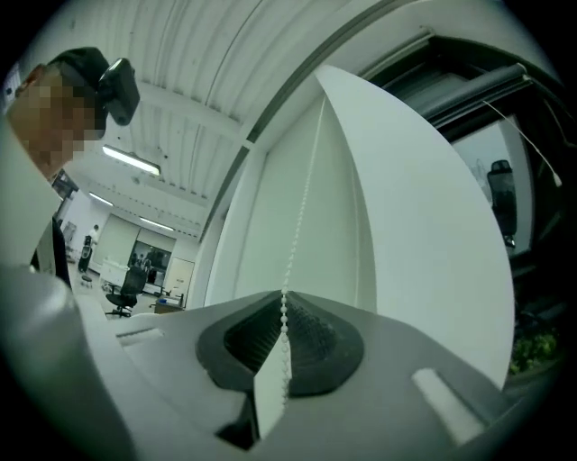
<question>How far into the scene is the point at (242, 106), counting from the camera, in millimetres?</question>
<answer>1014 mm</answer>
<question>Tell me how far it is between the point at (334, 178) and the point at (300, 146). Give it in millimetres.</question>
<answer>396 mm</answer>
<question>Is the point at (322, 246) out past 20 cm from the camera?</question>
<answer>yes</answer>
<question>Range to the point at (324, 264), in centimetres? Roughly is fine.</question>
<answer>34 cm</answer>
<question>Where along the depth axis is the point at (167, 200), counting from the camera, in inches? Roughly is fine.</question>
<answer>99 in</answer>
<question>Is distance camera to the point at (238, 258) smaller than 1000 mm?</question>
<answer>yes</answer>
